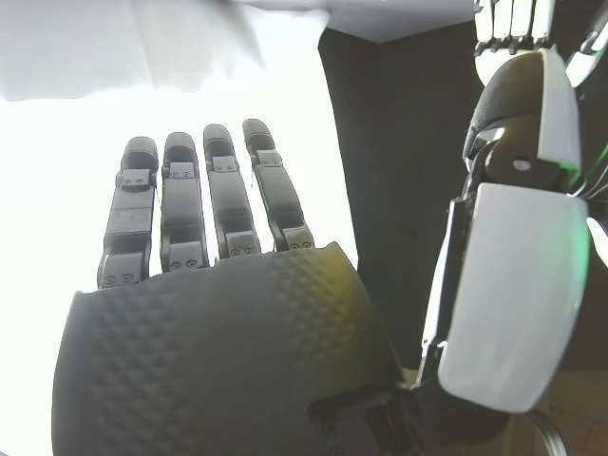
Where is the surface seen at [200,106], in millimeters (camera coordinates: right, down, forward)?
(-152, -201, 435)

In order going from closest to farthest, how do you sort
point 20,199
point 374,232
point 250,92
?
point 20,199, point 250,92, point 374,232

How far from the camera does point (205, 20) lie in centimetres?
42.1

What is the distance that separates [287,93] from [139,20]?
9.73 inches

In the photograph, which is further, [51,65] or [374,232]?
[374,232]

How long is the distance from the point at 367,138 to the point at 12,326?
738 mm

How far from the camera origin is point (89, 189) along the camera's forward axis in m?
0.356

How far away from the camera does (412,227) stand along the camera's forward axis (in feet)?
2.541

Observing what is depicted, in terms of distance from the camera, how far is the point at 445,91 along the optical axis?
2.253 ft

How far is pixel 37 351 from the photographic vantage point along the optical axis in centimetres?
33.1

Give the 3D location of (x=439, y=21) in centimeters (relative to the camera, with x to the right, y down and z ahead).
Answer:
(28.1, -46.9, 60.8)

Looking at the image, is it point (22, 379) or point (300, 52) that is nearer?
point (22, 379)

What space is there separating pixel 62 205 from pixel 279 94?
0.372 metres

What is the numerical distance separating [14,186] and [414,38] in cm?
79.9

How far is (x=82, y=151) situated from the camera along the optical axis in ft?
1.132

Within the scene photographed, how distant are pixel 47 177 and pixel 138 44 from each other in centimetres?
19.7

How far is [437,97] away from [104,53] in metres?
0.661

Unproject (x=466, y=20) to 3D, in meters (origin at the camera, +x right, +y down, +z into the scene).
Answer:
(0.349, -0.485, 0.622)

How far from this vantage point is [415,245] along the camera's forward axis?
0.780 meters

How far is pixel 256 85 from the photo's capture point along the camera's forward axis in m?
0.493

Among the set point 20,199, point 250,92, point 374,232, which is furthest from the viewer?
point 374,232

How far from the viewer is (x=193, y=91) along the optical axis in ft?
1.386

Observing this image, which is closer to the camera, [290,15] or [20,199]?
[20,199]
